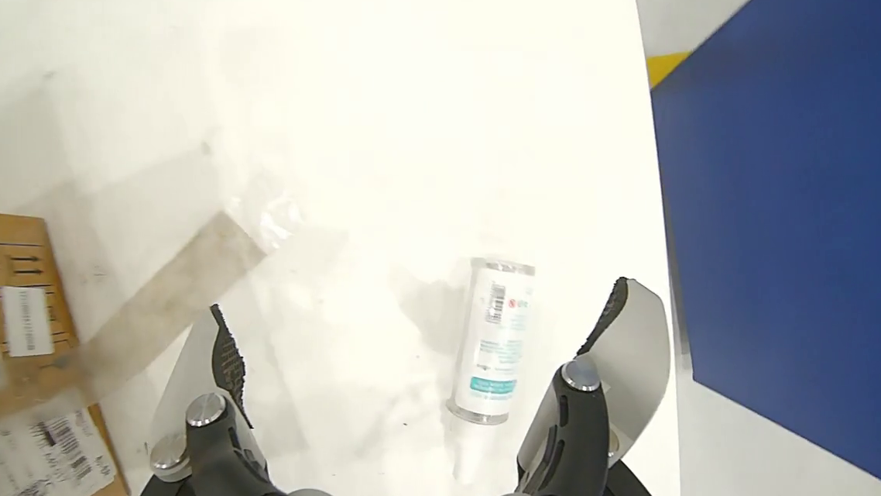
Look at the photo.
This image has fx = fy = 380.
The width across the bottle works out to 0.036 m.
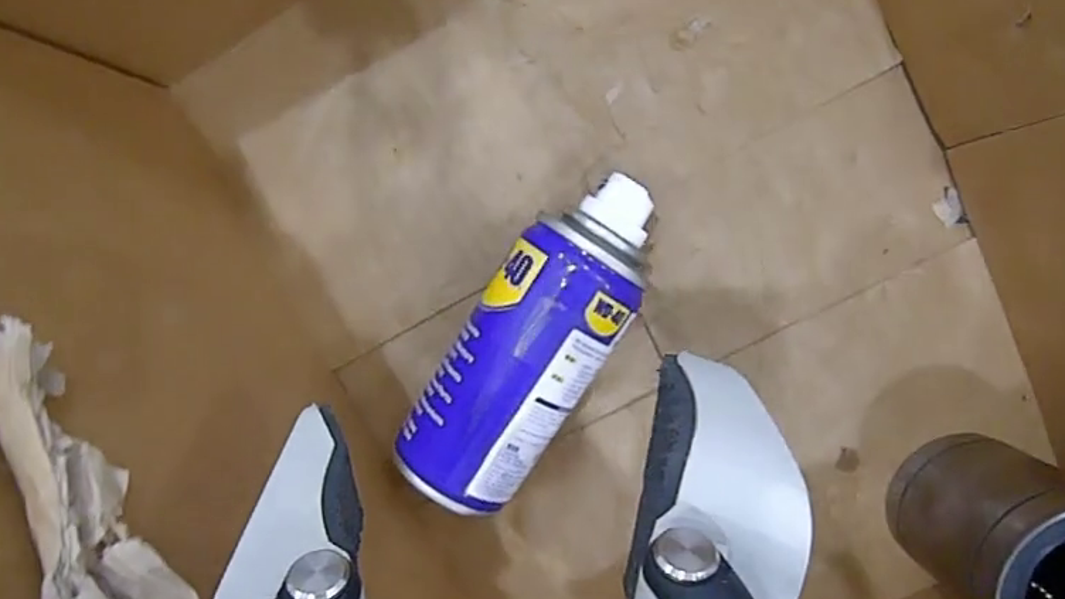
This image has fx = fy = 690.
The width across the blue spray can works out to 0.043 m.
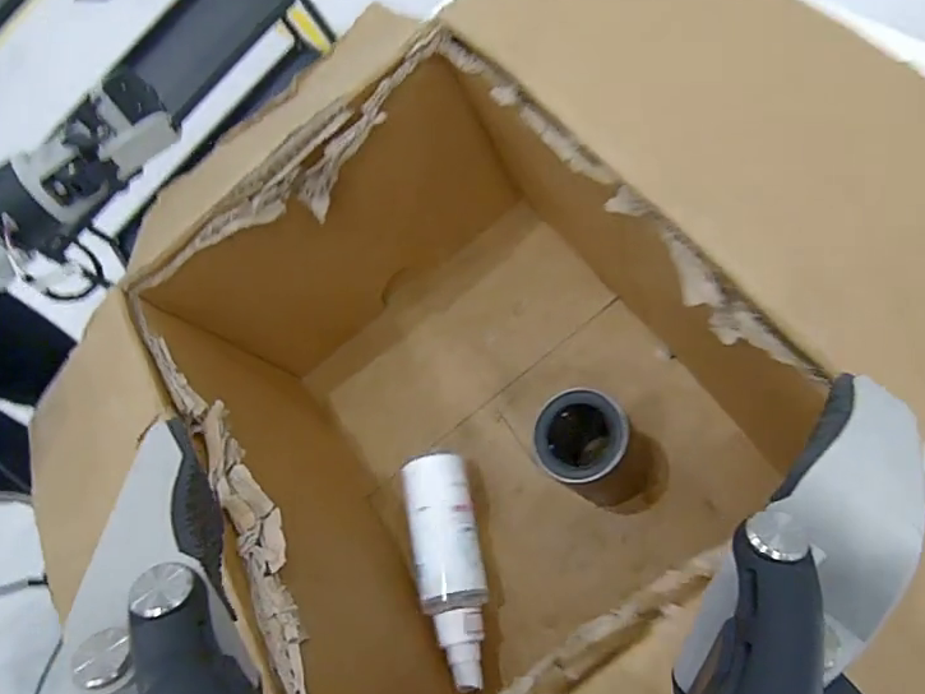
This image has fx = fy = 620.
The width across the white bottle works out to 0.041 m.
